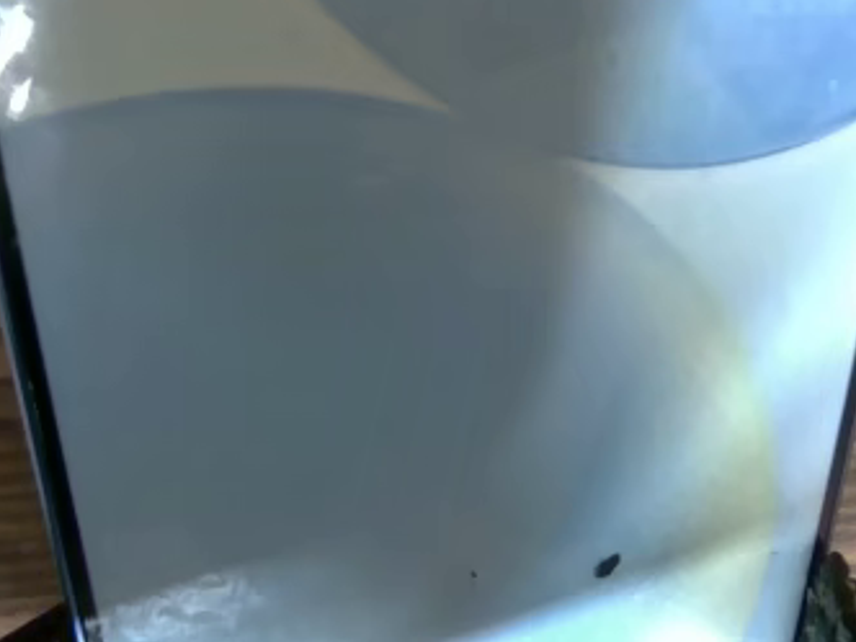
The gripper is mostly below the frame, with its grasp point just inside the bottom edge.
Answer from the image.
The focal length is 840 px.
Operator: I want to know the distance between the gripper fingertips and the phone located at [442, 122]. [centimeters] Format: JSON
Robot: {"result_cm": 5.6}
